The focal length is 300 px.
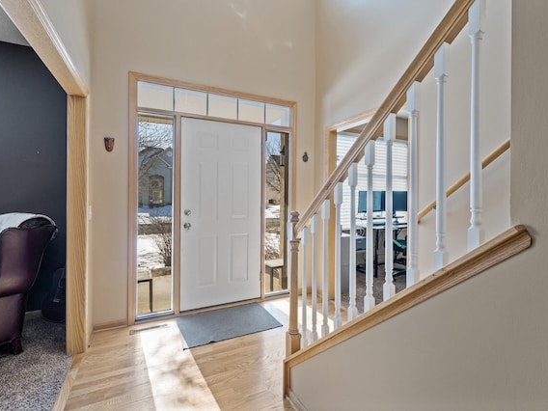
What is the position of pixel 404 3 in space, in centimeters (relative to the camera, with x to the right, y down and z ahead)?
(111, -172, 255)

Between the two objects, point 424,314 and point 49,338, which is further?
point 49,338

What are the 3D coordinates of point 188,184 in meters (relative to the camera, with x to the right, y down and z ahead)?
(-0.87, -0.21, 3.04)

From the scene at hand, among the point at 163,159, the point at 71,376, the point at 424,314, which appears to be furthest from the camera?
the point at 163,159

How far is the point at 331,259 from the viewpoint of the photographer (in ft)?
11.1

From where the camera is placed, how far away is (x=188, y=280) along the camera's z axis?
305 cm

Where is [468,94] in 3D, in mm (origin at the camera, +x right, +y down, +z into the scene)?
(1310, -752, 2029)

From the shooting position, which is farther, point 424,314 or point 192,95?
point 192,95

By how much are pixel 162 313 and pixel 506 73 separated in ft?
10.9

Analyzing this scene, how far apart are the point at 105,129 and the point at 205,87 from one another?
1.04 m

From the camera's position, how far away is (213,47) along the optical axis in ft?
10.2

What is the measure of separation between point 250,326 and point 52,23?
254 centimetres

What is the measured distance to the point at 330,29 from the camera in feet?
11.3

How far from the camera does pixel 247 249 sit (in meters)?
3.36

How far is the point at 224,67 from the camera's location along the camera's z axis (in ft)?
10.3

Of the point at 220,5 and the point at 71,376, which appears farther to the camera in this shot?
the point at 220,5

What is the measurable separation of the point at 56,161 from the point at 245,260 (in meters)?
2.19

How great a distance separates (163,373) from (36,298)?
1830mm

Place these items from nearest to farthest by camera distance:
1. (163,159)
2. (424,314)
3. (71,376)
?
(424,314)
(71,376)
(163,159)

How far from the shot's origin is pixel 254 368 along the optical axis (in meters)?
2.13

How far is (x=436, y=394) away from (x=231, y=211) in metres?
2.58

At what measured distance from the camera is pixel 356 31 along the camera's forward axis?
3.07m

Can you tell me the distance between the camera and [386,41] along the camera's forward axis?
2.73 meters
